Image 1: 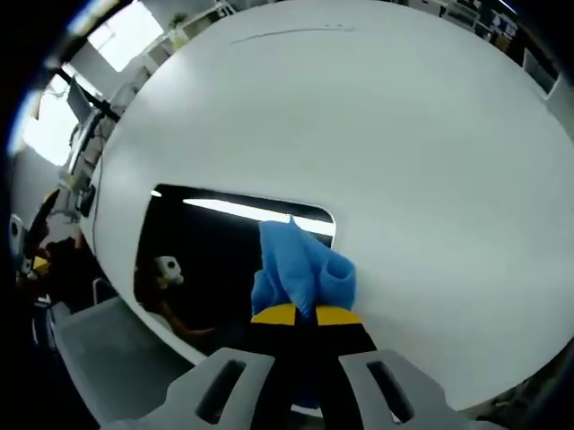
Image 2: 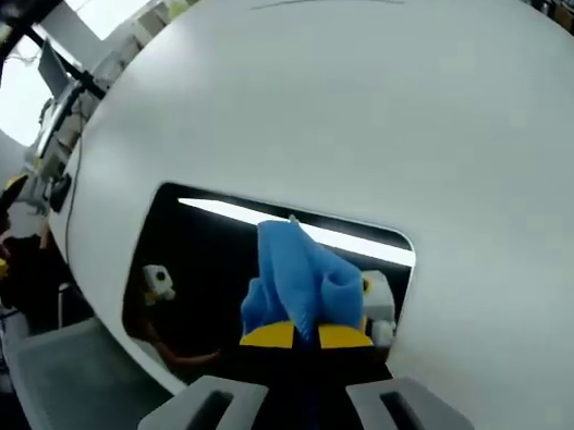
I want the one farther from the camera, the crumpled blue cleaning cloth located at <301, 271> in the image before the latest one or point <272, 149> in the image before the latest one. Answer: point <272, 149> in the image before the latest one
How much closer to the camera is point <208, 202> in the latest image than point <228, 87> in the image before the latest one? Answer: 46 mm
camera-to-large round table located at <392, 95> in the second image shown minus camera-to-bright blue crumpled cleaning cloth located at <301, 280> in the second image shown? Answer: about 56 mm
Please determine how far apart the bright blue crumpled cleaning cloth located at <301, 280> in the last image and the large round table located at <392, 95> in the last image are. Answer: about 171 mm
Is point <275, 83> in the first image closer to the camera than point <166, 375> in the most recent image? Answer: no
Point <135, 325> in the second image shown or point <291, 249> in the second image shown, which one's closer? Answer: point <291, 249> in the second image shown
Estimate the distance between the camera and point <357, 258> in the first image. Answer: about 134 mm
